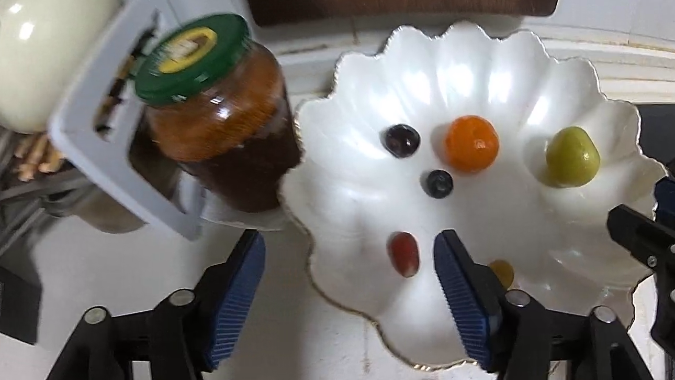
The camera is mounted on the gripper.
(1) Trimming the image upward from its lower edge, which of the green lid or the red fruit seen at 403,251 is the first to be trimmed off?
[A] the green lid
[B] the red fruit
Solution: B
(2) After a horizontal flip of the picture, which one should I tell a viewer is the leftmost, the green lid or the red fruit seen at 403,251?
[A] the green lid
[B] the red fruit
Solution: B
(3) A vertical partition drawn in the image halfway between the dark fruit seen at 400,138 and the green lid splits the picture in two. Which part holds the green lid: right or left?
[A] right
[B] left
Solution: B
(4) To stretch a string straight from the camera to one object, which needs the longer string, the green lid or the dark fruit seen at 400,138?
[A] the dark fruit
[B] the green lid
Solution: A
